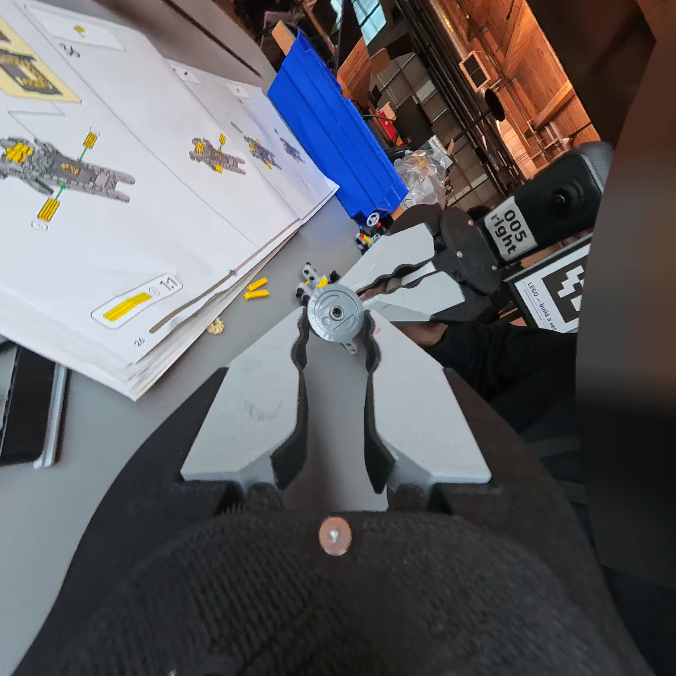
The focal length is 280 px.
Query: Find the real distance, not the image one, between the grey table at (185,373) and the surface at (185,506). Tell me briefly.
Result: Looks like 9.3 centimetres.
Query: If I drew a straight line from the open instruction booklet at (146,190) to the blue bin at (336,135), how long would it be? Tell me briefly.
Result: Around 43.5 centimetres, point to point.
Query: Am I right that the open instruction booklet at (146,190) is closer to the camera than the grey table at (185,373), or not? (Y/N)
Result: N
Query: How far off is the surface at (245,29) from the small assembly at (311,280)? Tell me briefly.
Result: 511.3 centimetres or so.
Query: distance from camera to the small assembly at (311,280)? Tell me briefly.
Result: I'd estimate 26.2 centimetres.
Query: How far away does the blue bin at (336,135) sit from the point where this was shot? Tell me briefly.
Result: 49.6 centimetres.
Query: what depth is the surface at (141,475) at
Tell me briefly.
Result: The surface at (141,475) sits about 6.3 centimetres away.
